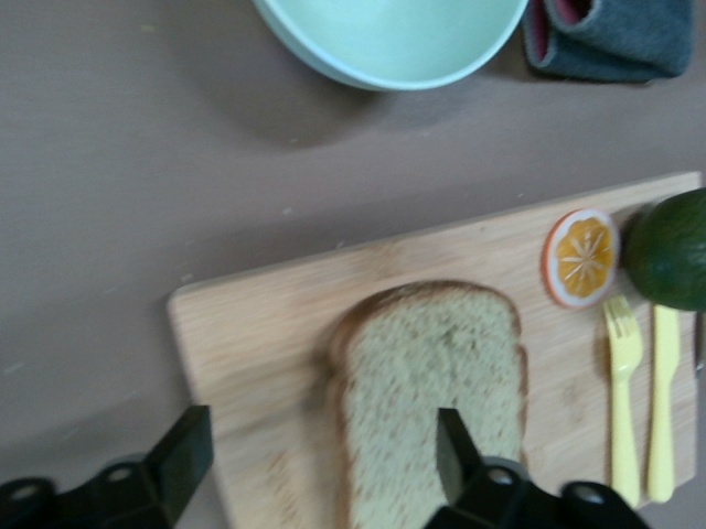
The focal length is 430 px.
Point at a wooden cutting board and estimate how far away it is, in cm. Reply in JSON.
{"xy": [254, 330], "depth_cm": 19.4}
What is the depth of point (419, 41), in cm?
18.9
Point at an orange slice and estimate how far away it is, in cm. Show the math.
Position in the image: (581, 248)
Opposite edges: (581, 209), (581, 306)
Size in pixels = 306 - 209 = 97 px
Real size ~ 5.8 cm
Depth = focal length * real size / size in pixels = 430 * 5.8 / 97 = 25.7 cm
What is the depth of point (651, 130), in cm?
27.8
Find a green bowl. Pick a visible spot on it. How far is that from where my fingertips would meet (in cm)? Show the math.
Where the fingertips would meet: at (327, 421), depth ~ 16.4 cm
Green bowl: at (371, 44), depth ~ 19.1 cm
Forward = object depth - fingertip depth = 19.1 - 16.4 = 2.7 cm
Right of the fingertips ~ 1.8 cm
Down from the fingertips ~ -16.0 cm
Distance = sqrt(forward**2 + right**2 + down**2) = sqrt(2.7**2 + 1.8**2 + (-16.0)**2) = 16.3 cm
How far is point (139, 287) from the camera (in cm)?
18.8
